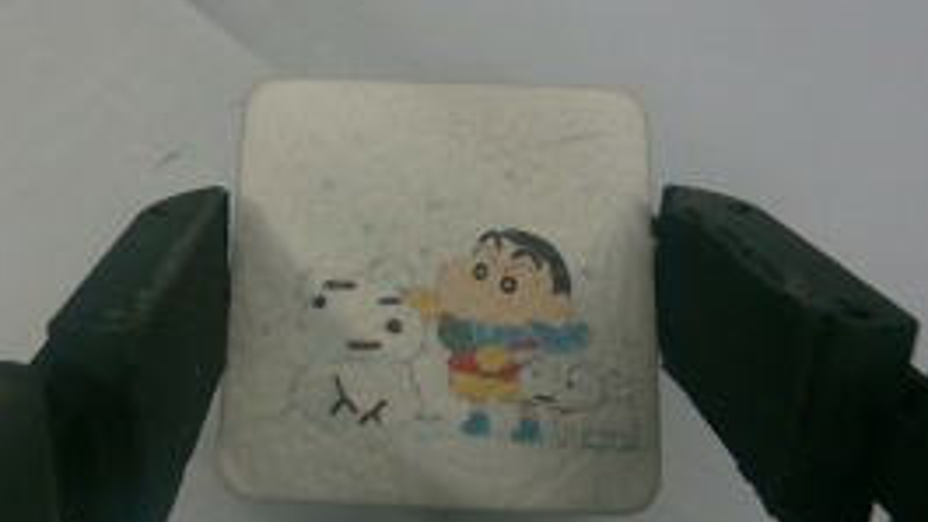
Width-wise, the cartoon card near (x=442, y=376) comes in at 5.1 centimeters.
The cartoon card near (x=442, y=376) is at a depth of 9.1 centimeters.
